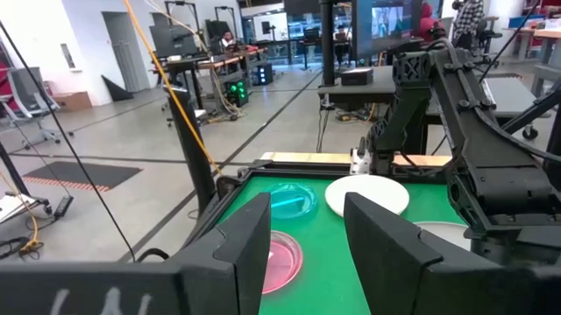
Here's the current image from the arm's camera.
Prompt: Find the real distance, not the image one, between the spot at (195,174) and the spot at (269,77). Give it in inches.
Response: 189.6 in or so.

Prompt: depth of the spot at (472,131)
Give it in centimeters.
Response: The depth is 30.1 cm.

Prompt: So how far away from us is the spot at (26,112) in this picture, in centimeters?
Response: Looks like 414.1 cm.

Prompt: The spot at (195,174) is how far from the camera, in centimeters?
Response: Its depth is about 179.8 cm.

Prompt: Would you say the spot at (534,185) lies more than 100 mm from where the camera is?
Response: Yes.

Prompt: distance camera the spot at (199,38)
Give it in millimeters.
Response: 4452 mm, roughly.

